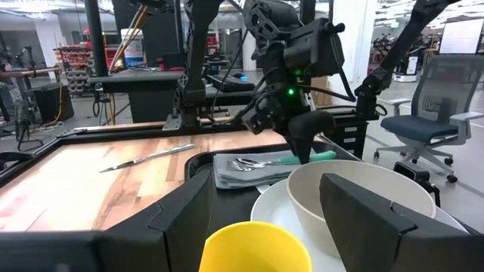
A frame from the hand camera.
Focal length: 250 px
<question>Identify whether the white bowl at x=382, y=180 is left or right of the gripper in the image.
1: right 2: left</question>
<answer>1: right</answer>
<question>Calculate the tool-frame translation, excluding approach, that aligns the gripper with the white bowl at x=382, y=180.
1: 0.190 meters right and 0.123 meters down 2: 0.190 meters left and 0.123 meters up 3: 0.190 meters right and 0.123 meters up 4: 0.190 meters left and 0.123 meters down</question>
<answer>1: 0.190 meters right and 0.123 meters down</answer>
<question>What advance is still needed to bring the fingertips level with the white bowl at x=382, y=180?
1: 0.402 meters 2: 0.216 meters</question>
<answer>2: 0.216 meters</answer>
